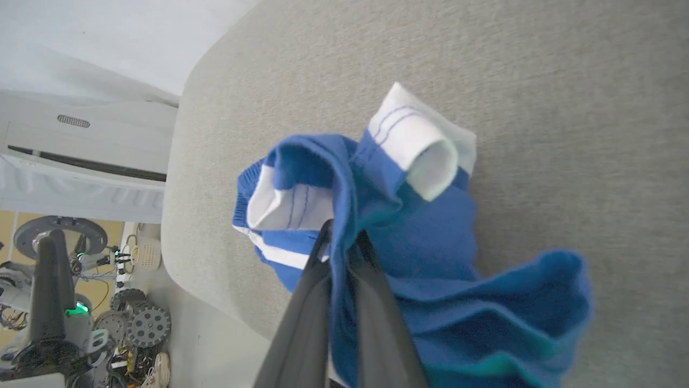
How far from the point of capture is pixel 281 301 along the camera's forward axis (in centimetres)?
25.7

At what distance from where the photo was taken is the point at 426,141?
0.259 ft

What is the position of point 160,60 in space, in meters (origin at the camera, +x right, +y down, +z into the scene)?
(-0.570, -0.413, 0.813)

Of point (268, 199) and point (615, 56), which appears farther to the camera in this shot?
point (615, 56)

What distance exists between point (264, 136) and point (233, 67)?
6.96 inches

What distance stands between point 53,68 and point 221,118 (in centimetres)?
102.1

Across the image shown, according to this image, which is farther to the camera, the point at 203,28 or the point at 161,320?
the point at 161,320

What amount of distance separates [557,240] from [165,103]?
1.376m

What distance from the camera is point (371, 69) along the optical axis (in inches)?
8.06

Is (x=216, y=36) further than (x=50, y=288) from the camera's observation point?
Yes

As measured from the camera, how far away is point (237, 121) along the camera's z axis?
336 millimetres

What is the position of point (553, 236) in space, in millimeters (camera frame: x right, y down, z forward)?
(100, 21, 124)

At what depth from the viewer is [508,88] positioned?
142 millimetres

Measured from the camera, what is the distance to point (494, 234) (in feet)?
0.461

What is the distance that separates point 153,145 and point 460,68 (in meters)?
1.240

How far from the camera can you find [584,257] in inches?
4.58

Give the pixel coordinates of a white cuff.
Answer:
(425, 151)

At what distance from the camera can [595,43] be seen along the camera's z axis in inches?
4.71
